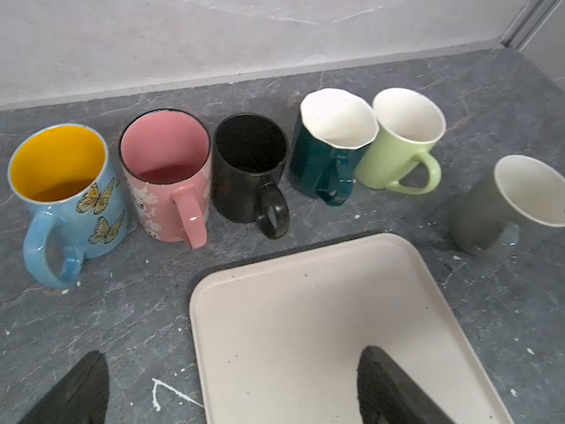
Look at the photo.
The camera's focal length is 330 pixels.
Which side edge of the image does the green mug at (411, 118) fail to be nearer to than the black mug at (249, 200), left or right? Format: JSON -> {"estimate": "left"}
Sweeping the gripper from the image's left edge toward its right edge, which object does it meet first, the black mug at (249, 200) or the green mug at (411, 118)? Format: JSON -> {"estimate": "the black mug"}
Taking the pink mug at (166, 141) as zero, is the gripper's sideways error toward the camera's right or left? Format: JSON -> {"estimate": "right"}
